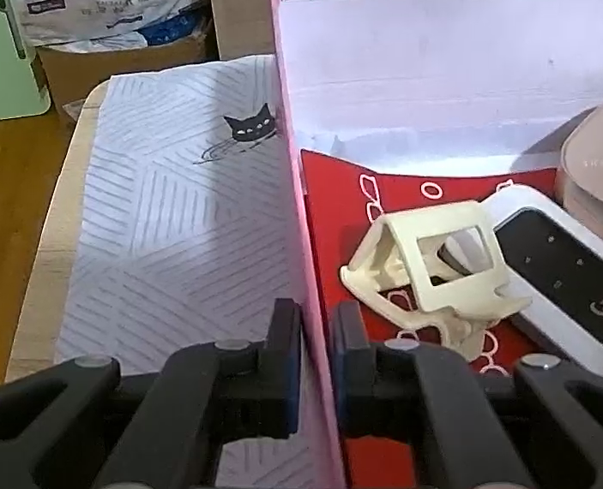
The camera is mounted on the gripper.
Q: closest to cam between the spot at (382, 169) and the spot at (257, 86)? Tell me briefly.
A: It looks like the spot at (382, 169) is nearer.
Q: The spot at (232, 175) — depth? Tell me briefly.
A: That's 12.0 inches.
Q: Where along the depth axis is the spot at (9, 297), counting from the camera? Tell me briefly.
A: Approximately 44.6 inches.
Q: What's the camera depth reading for the spot at (341, 120)? Tell me briefly.
A: It's about 10.8 inches away.
Q: i need the depth for the spot at (429, 156)
Tell me briefly.
A: About 11.3 inches.
